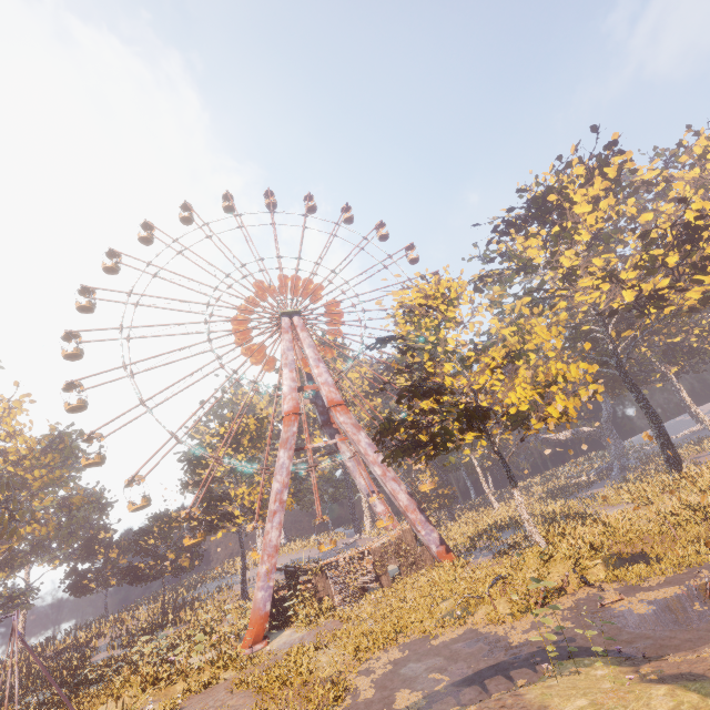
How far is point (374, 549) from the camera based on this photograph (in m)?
29.4

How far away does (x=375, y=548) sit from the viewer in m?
29.5

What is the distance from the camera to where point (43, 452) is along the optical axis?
46281 millimetres

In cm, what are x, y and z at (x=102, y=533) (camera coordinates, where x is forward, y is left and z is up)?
(4975, 3537, -2495)

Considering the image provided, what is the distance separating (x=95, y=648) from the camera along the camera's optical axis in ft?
123

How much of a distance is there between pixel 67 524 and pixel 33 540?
6.64 meters

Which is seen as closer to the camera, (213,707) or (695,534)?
(213,707)

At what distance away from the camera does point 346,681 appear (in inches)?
566

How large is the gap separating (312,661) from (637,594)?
14.7 meters

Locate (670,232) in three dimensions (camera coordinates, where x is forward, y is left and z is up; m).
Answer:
(26.94, -23.95, 9.30)

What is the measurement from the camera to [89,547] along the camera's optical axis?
48.5m

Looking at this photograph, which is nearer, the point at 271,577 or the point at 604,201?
the point at 271,577

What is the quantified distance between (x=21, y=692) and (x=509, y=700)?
4148cm

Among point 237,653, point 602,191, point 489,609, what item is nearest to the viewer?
point 489,609

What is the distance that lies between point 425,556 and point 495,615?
1393 centimetres

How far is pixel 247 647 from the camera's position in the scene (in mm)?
22719

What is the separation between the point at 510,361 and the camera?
21.1 meters

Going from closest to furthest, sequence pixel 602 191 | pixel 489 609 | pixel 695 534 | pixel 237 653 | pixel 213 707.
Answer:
pixel 213 707 < pixel 489 609 < pixel 695 534 < pixel 237 653 < pixel 602 191

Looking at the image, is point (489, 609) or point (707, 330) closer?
point (489, 609)

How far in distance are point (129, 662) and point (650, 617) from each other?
33.0 metres

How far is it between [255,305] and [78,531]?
39.9 metres

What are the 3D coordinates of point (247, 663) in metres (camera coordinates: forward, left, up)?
(18.58, 5.60, -16.17)

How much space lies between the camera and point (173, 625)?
125ft
